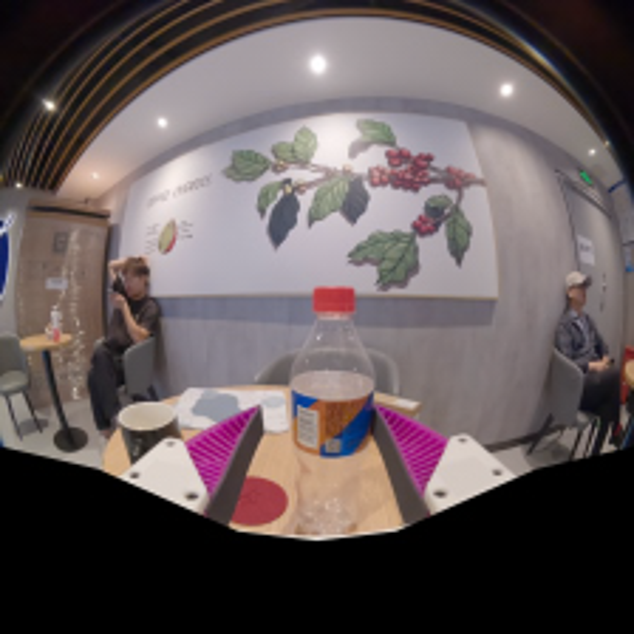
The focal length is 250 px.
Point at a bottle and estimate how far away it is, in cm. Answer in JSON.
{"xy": [332, 372], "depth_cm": 16.1}
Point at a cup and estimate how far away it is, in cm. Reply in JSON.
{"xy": [142, 431], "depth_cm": 20.6}
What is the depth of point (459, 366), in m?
1.23
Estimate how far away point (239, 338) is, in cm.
151.7
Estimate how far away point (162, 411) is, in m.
0.27
